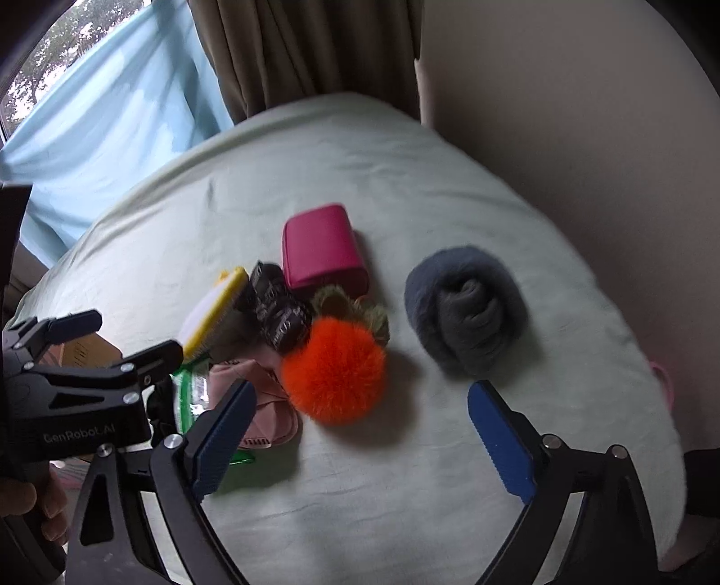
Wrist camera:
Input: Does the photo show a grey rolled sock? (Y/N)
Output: Y.
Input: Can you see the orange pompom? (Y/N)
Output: Y.
